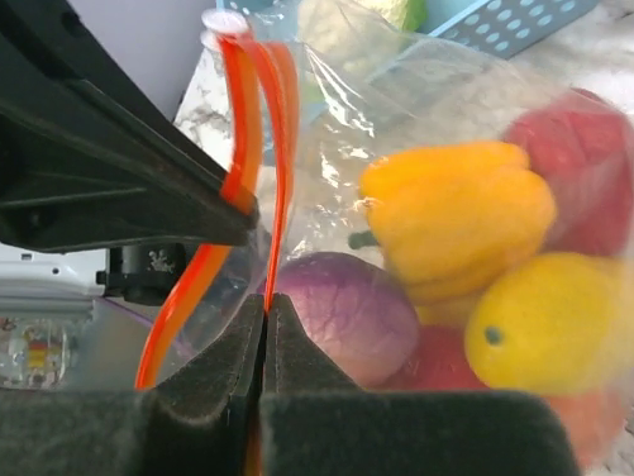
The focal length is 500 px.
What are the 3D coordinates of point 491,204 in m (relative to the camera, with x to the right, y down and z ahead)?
(0.075, -0.014, 0.218)

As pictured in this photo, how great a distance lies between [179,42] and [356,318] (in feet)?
2.03

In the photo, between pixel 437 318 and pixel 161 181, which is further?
pixel 437 318

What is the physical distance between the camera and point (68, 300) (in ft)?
2.56

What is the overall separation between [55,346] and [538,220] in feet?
2.63

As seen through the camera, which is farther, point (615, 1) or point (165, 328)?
point (615, 1)

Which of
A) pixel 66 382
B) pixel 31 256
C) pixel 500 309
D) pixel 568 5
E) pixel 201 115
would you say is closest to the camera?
pixel 500 309

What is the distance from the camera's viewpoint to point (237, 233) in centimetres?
16.3

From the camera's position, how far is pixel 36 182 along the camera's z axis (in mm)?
154

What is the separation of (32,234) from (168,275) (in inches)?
12.40

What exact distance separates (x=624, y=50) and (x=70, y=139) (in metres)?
0.34

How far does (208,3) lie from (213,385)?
71.7 centimetres

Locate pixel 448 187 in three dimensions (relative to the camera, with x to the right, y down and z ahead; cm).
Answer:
(5.8, -2.2, 22.5)

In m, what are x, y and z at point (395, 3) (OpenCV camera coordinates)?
(0.058, -0.173, 0.367)

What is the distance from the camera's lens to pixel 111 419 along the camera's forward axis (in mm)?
34

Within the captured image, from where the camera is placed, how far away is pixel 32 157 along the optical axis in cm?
15.1

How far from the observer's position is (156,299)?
0.48 meters

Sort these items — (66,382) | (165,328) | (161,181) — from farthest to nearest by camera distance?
(66,382), (165,328), (161,181)

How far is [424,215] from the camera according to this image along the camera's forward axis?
226 mm

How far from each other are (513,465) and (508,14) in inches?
13.47

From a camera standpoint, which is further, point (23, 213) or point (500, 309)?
point (500, 309)

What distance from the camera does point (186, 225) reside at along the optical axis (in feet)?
0.54

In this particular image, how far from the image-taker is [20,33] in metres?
0.13
